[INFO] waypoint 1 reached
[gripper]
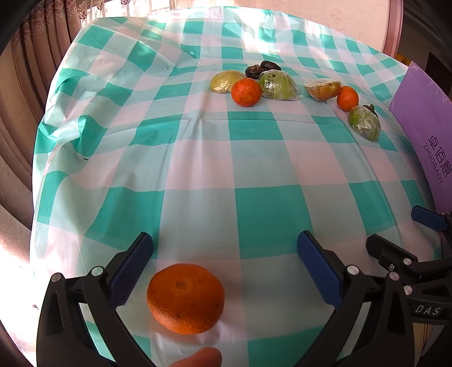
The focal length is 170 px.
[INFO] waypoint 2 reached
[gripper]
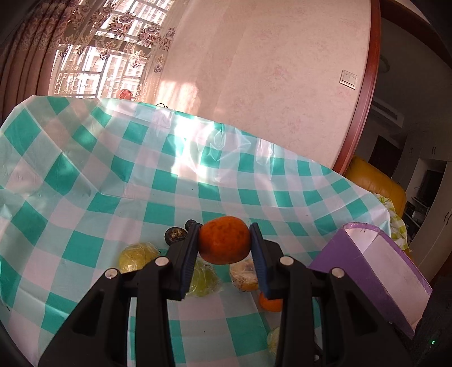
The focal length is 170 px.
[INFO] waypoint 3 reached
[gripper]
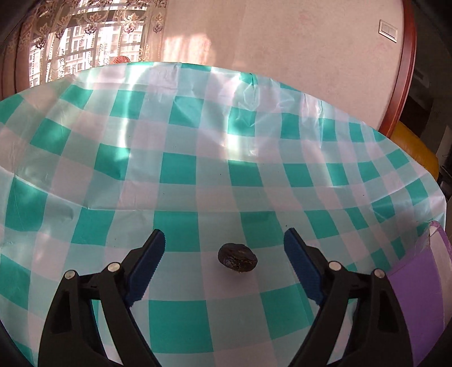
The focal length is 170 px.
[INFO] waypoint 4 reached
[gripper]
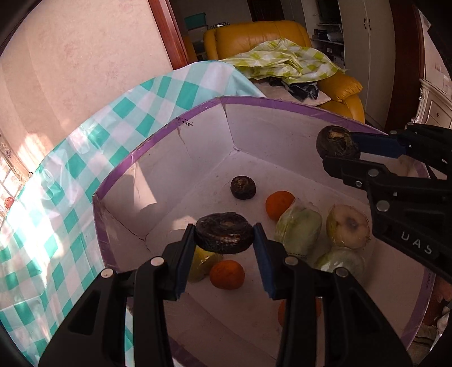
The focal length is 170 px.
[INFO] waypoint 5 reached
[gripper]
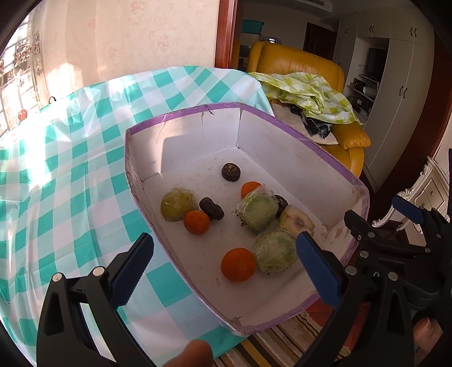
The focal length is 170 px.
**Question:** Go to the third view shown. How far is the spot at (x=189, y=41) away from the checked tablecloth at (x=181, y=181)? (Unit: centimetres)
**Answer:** 75.5 centimetres

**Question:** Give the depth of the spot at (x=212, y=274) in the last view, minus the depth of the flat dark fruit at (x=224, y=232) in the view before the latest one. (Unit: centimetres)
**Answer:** 10.3 centimetres

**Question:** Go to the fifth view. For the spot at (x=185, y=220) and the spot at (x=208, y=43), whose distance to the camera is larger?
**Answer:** the spot at (x=208, y=43)

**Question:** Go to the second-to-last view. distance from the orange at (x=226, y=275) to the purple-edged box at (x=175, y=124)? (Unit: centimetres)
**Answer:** 20.7 centimetres

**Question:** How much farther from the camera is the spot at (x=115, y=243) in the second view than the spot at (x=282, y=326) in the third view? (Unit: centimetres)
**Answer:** 8.2 centimetres

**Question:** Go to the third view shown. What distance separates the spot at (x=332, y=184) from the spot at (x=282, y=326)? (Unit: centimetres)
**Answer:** 30.3 centimetres

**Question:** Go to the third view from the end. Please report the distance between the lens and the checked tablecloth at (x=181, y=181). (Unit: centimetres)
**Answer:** 26.4 centimetres

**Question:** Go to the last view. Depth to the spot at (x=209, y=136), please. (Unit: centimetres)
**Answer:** 36.1 centimetres

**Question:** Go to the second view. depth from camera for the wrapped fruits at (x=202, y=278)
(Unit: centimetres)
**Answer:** 18.6 centimetres

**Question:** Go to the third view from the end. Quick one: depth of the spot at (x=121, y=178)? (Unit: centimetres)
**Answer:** 23.5 centimetres

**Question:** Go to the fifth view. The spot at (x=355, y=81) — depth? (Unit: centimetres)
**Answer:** 187.2 centimetres

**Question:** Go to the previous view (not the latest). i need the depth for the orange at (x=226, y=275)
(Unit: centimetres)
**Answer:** 15.9 centimetres

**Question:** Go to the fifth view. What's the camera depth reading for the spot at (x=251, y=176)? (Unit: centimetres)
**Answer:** 35.1 centimetres

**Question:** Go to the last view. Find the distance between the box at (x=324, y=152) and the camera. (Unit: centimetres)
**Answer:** 23.6 centimetres

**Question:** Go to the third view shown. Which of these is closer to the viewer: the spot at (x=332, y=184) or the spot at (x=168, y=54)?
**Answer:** the spot at (x=332, y=184)

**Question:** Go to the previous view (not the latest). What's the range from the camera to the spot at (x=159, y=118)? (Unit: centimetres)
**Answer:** 37.8 centimetres

